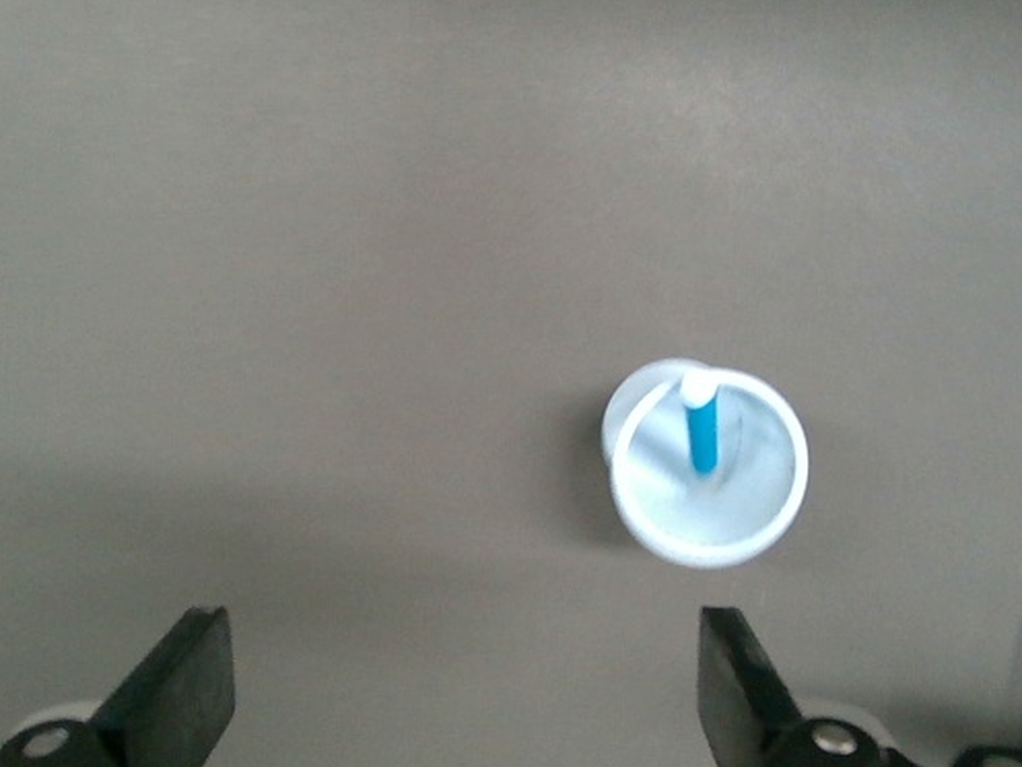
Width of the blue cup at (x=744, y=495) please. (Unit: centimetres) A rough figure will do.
9 cm
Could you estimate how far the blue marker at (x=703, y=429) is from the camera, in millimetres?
Estimated at 376 mm.
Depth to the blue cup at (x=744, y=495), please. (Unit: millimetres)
It's roughly 405 mm from the lens.
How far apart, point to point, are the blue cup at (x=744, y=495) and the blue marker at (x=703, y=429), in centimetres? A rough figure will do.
About 5 cm.
